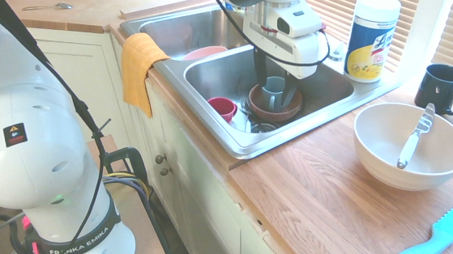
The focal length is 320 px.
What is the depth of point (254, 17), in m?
0.627
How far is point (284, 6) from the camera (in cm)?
53.0
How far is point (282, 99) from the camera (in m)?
0.650
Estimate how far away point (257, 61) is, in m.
0.689
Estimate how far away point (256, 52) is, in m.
0.679
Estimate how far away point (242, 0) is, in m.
0.464
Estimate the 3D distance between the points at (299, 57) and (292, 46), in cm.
3.1
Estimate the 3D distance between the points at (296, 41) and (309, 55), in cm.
3.5
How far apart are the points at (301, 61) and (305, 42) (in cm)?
3.1
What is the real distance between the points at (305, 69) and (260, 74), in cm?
16.3
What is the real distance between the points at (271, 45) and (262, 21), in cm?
6.1
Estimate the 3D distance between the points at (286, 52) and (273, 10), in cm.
8.0
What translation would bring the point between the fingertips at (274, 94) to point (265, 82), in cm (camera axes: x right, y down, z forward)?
-1.8, -2.8, 2.4
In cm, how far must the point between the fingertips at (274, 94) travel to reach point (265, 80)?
4.2
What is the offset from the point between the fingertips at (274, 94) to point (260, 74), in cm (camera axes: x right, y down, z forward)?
-3.0, -4.5, 0.2
